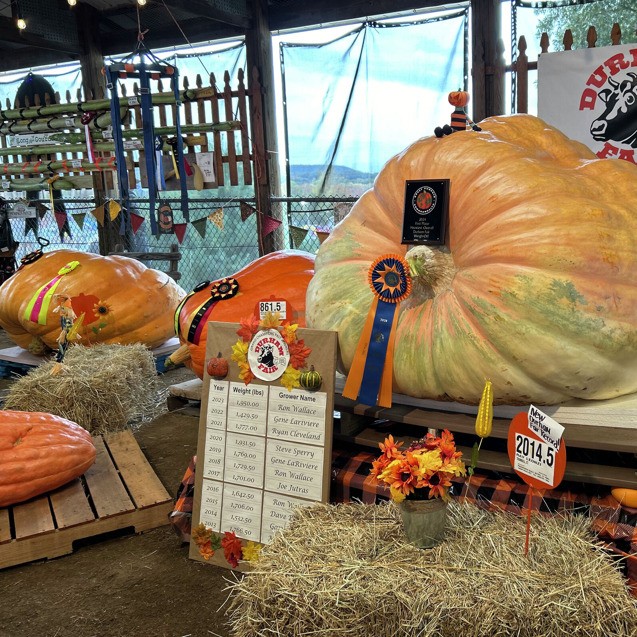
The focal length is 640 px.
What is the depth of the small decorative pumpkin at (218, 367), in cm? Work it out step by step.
Opposite edges: (209, 359), (225, 377)
Physical size ≈ 8.4 cm
Size in pixels = sqrt((225 - 209)^2 + (377 - 359)^2) = 24 px
Distance from the camera = focal length * physical size / size in pixels = 640 * 8.4 / 24 = 224.0 cm
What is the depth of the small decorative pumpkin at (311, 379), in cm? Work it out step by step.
Opposite edges: (311, 364), (311, 390)
Physical size ≈ 8.3 cm
Size in pixels = 390 - 364 = 26 px
Distance from the camera = focal length * physical size / size in pixels = 640 * 8.3 / 26 = 204.3 cm
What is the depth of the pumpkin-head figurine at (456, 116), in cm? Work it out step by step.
Opposite edges: (459, 88), (458, 131)
Physical size ≈ 15.3 cm
Size in pixels = sqrt((459 - 458)^2 + (131 - 88)^2) = 43 px
Distance from the camera = focal length * physical size / size in pixels = 640 * 15.3 / 43 = 227.7 cm
